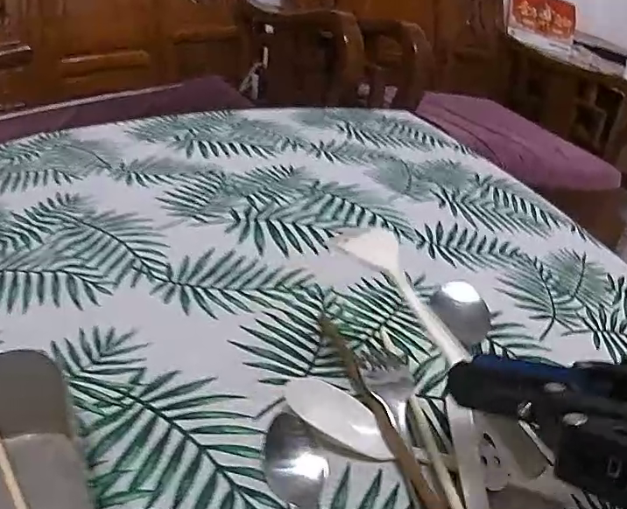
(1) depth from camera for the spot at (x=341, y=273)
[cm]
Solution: 38.8 centimetres
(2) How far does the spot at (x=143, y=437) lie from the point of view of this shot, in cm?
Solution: 24.0 centimetres
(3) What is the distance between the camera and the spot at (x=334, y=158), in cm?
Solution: 58.6 centimetres
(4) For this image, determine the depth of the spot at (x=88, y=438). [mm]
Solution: 235 millimetres
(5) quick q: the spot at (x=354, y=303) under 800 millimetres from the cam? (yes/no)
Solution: Yes
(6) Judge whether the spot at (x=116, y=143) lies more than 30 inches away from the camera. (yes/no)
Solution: No
